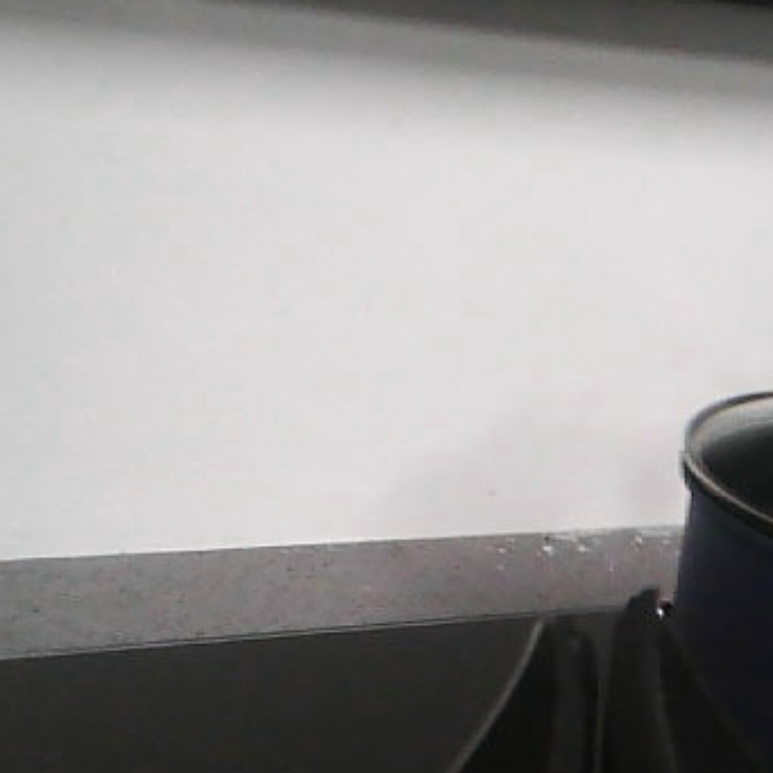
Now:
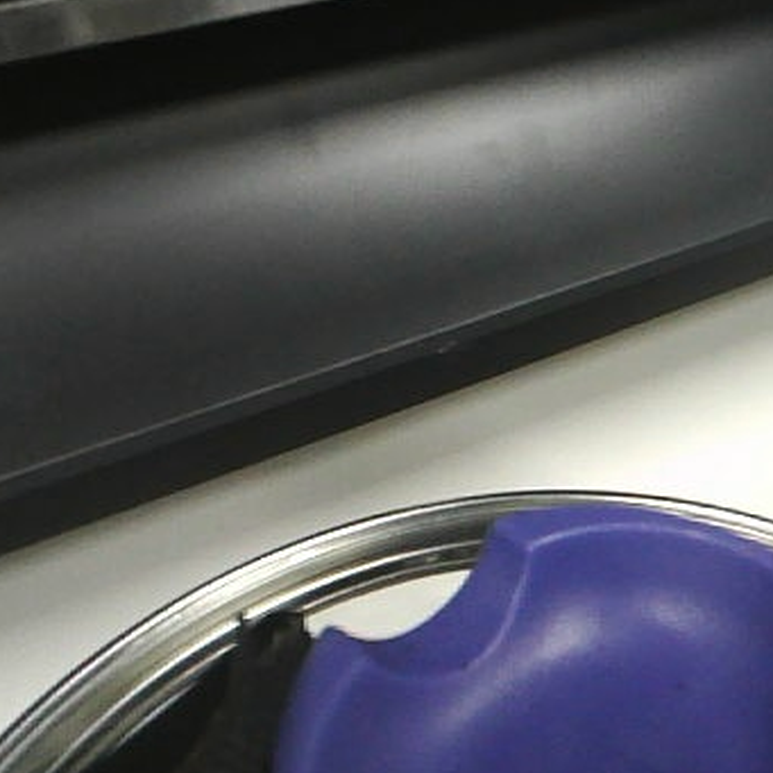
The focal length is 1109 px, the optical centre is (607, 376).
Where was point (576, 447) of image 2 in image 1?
[622, 104]
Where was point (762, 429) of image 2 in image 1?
[767, 162]
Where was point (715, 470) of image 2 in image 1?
[719, 176]
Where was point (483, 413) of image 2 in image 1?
[564, 42]
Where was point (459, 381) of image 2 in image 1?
out of view
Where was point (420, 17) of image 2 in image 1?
out of view
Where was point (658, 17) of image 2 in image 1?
out of view
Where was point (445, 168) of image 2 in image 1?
out of view
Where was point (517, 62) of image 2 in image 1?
out of view
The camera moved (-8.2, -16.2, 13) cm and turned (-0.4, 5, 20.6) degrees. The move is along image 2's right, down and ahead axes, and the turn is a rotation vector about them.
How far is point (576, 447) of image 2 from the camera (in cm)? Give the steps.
Match in image 1: (622, 104)
Lens distortion: small
Corrected for the turn = (622, 104) rotated by (0.4, -5, -20.6) degrees = (428, 124)
Parallax in y = 124 - 447 = -323 px
Pixels from centre = 124 - 376 = -252 px
Depth = (focal length · move down - pixels from centre · move ahead) / parallax = (1109 · (-16.2) - (-252) · 13) / (-323) = (-17965.8 - (-3276)) / (-323) = -14689.8 / (-323) = 45.5 cm
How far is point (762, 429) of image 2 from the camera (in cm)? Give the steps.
Match in image 1: (767, 162)
Lens distortion: small
Corrected for the turn = (767, 162) rotated by (0.4, -5, -20.6) degrees = (585, 130)
Parallax in y = 130 - 429 = -299 px
Pixels from centre = 130 - 376 = -246 px
Depth = (focal length · move down - pixels from centre · move ahead) / parallax = (1109 · (-16.2) - (-246) · 13) / (-299) = (-17965.8 - (-3198)) / (-299) = -14767.8 / (-299) = 49.4 cm
